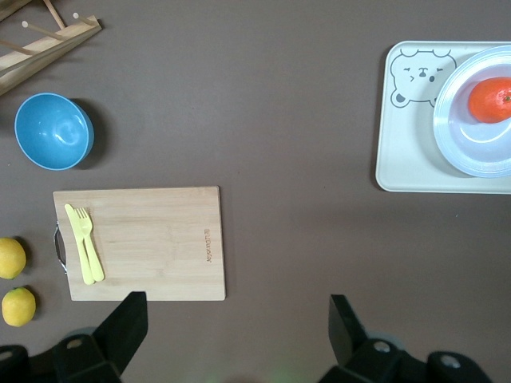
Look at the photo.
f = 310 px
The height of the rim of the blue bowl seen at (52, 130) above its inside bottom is 0.041 m.
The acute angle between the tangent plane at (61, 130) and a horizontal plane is 9 deg.
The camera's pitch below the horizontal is 79 deg.
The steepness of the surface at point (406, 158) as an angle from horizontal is 1 deg.
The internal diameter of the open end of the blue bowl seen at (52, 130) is 0.125 m.
